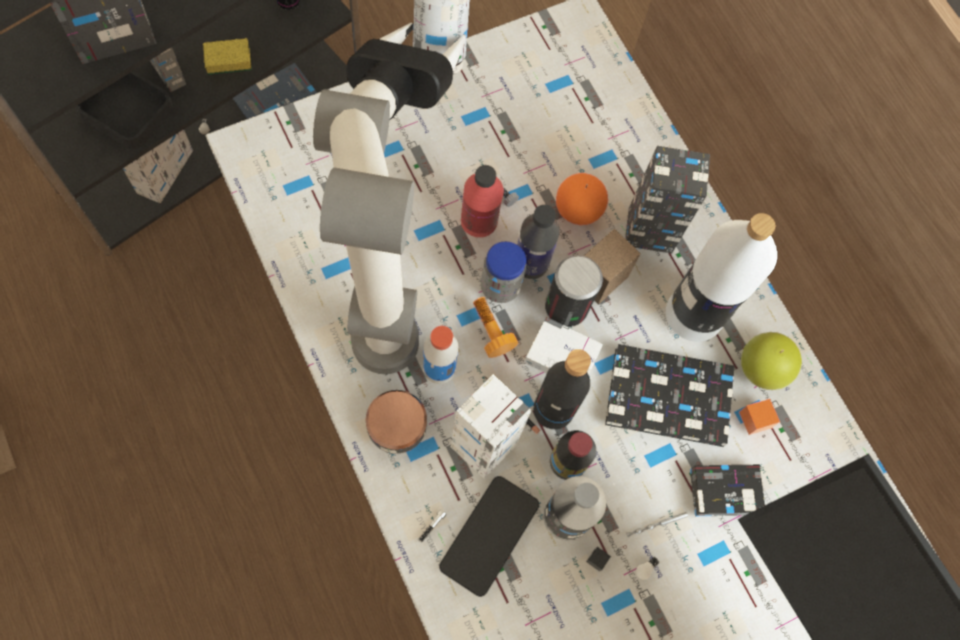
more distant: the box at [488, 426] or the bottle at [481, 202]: bottle
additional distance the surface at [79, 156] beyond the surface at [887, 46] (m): 0.85
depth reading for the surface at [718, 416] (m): 1.41
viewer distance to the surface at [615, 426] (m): 1.41
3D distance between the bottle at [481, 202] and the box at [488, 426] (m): 0.36
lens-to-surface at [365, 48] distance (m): 1.31
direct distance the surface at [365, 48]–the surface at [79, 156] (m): 1.10
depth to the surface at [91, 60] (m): 1.91
